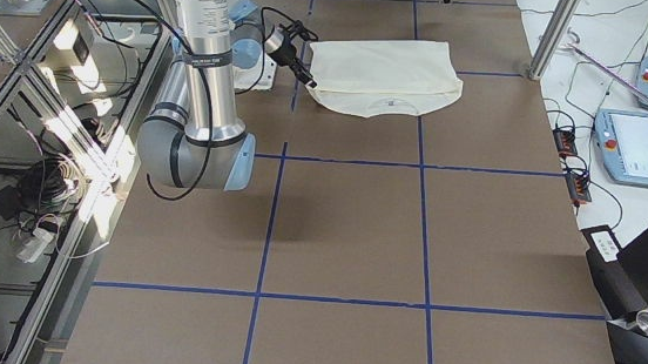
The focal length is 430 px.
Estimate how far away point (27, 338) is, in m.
1.66
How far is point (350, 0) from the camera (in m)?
1.69
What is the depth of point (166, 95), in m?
0.96
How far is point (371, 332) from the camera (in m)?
0.97
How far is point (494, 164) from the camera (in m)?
1.24
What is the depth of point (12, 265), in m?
1.82
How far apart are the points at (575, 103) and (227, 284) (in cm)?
130.0
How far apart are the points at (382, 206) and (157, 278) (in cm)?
58.6
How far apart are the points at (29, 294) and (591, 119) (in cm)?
222.8
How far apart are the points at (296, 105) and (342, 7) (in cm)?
53.8
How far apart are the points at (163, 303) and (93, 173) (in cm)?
133.4
